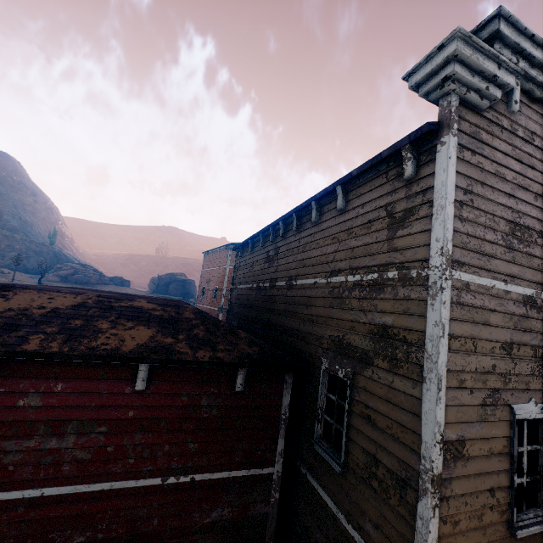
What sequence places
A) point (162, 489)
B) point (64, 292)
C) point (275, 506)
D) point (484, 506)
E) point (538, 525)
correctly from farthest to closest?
point (64, 292)
point (275, 506)
point (162, 489)
point (538, 525)
point (484, 506)

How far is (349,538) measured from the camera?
423 centimetres

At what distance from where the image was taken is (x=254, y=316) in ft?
33.8

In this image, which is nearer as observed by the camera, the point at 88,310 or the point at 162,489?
the point at 162,489

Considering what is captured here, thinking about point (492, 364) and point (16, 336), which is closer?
point (492, 364)

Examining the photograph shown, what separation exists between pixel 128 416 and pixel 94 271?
2145 inches

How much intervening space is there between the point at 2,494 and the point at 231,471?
345 cm

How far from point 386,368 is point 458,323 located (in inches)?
46.8

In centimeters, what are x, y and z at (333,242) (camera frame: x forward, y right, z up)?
(605, 139, 65)

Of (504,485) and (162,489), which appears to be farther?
(162,489)

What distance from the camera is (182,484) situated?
16.1 feet

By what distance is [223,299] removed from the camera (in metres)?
24.8

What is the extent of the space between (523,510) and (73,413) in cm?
696

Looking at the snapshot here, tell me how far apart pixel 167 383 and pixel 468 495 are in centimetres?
472

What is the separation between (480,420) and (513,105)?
482 centimetres

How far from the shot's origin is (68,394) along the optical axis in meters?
4.39

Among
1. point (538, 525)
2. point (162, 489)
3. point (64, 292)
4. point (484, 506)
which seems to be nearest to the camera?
point (484, 506)

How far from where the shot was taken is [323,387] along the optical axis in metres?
5.53

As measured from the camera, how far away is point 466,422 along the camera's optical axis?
11.6 ft

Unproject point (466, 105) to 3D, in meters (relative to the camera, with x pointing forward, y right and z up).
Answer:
(4.01, 2.87, 2.45)

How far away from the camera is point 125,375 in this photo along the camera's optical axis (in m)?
4.69

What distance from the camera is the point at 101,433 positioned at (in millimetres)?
4504

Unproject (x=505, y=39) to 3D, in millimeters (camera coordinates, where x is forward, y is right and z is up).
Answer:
(4066, 3501, 3476)
